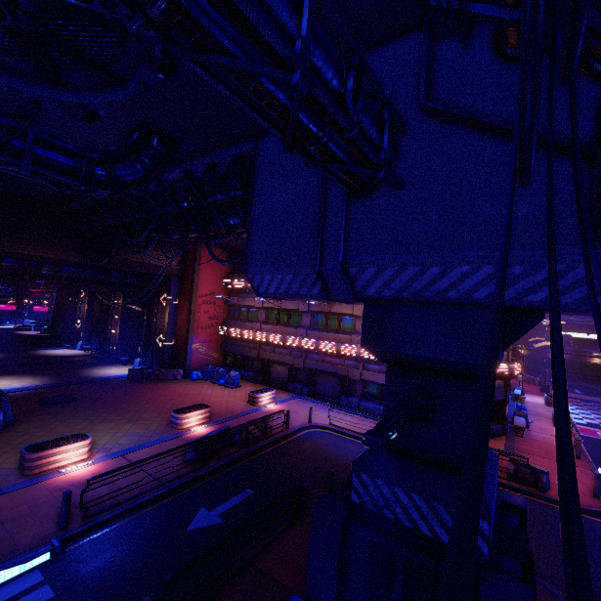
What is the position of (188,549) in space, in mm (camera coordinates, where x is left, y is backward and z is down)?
(3268, -9182, 7246)

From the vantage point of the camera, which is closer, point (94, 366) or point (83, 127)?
point (83, 127)

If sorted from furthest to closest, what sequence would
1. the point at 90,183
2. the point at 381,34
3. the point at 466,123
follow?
the point at 90,183, the point at 381,34, the point at 466,123

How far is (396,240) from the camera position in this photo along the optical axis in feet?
19.8

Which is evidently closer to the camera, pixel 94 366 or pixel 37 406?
pixel 37 406

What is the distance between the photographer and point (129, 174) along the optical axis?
9.98 m

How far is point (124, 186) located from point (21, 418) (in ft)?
50.1

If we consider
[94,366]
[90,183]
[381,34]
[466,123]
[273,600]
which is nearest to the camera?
[466,123]

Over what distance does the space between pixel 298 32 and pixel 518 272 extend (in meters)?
4.67

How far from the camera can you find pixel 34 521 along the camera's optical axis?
953 cm

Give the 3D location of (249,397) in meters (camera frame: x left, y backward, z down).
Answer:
(3.60, -22.28, 6.85)

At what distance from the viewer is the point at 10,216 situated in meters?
19.4

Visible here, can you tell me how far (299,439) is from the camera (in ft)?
57.7

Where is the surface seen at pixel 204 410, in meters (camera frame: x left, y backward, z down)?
(5.54, -18.19, 6.39)

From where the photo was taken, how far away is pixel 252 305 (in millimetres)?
29470

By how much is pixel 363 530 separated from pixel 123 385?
23507 mm

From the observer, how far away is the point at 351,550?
665 centimetres

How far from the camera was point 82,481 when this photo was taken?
11725mm

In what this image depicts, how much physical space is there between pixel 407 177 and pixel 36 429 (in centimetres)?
2008

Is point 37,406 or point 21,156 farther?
point 37,406

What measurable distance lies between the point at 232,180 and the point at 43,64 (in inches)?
256

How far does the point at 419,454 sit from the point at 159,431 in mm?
14509

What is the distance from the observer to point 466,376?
20.8 ft
